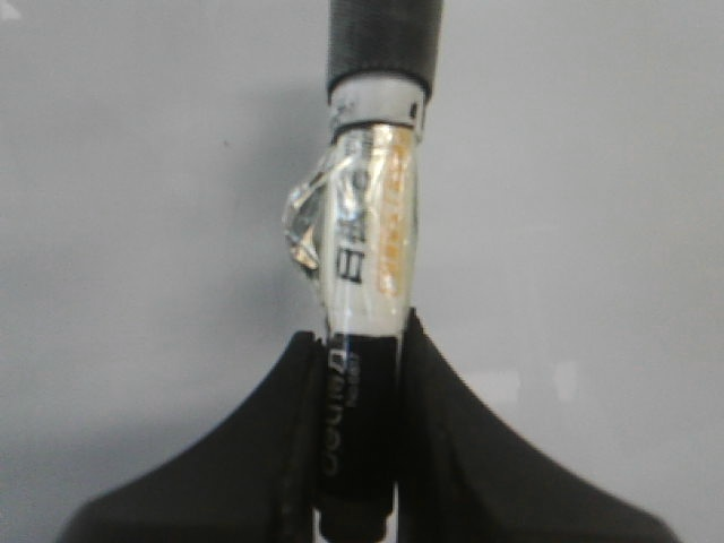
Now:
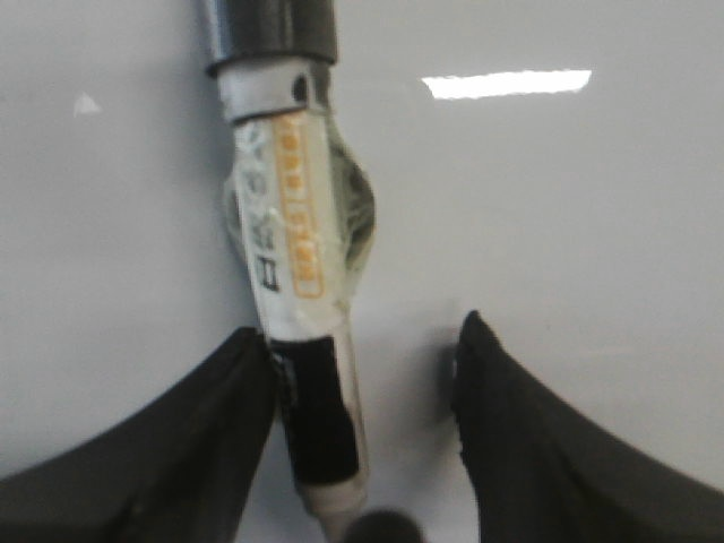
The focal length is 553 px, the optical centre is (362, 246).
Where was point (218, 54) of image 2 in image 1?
moved
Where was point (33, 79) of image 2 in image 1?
out of view
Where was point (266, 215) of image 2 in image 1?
moved
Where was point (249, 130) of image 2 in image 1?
moved
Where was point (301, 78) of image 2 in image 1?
moved
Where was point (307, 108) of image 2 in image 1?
moved
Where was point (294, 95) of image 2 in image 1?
moved
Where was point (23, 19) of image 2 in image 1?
out of view
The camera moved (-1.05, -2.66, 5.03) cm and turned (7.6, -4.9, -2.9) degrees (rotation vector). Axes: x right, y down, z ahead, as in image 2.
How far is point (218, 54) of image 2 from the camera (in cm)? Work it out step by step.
In image 1: it moved, so can't triangulate
Estimated depth ≈ 9.0 cm
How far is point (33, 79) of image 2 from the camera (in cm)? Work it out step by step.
In image 1: out of view, so can't triangulate
Estimated depth ≈ 11.1 cm
